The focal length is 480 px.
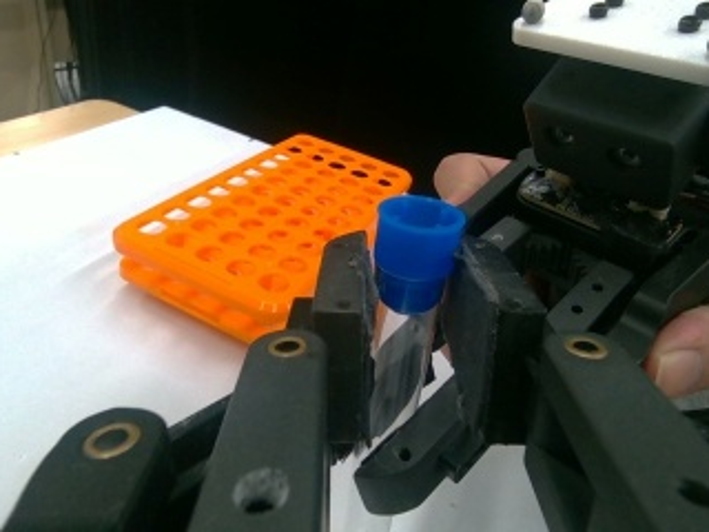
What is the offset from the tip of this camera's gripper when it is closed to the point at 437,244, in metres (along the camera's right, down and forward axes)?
(0.005, -0.006, -0.021)

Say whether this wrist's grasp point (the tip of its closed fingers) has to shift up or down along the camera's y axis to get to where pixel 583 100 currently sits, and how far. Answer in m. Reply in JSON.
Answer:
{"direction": "up", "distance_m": 0.044}

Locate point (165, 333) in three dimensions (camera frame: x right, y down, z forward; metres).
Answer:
(-0.117, 0.042, 0.296)

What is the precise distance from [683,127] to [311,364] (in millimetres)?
100

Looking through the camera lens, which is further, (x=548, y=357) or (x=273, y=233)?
(x=273, y=233)

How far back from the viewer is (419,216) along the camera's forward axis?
0.10 m

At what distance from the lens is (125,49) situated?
1.28m

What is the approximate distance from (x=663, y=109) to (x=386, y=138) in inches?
40.20

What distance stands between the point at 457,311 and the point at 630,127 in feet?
0.21

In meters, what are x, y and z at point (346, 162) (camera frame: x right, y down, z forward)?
(-0.007, -0.093, 0.435)

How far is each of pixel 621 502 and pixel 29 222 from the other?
1.347 feet

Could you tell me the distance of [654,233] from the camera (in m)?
0.13

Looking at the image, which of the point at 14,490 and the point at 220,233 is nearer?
the point at 14,490

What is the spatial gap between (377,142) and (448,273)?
3.474 ft

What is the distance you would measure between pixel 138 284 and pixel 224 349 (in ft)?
0.23

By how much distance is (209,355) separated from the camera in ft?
0.95

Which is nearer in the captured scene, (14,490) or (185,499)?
(185,499)

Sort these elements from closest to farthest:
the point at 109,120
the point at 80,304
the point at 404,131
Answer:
the point at 80,304 → the point at 109,120 → the point at 404,131

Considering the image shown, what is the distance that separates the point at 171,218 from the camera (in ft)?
1.05

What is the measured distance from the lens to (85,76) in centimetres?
130.2

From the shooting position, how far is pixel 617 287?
0.13 metres

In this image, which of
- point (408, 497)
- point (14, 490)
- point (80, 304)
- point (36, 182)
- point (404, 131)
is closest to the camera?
point (408, 497)

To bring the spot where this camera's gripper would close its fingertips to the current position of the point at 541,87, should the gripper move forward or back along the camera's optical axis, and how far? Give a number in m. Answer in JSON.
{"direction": "forward", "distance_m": 0.018}

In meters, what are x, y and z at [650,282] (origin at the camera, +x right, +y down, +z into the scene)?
(0.077, 0.004, 0.124)

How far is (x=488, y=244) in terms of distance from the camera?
0.10m

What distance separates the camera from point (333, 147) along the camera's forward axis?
0.46 m

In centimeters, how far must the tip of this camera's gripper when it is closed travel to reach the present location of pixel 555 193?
6.8
